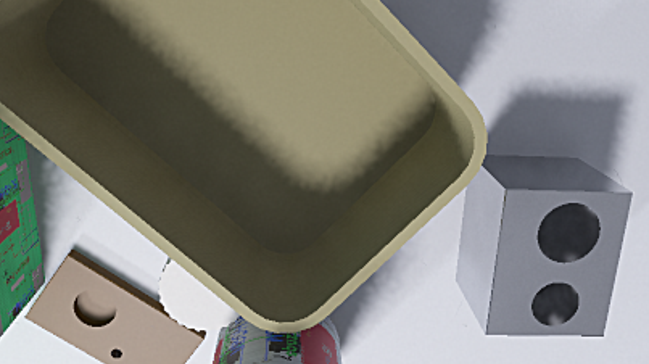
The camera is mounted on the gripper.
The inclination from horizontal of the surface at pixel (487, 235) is 90 deg.
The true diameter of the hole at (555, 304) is 2.2 centimeters.
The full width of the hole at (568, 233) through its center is 2.8 centimeters.
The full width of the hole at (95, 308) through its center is 2.1 centimeters.
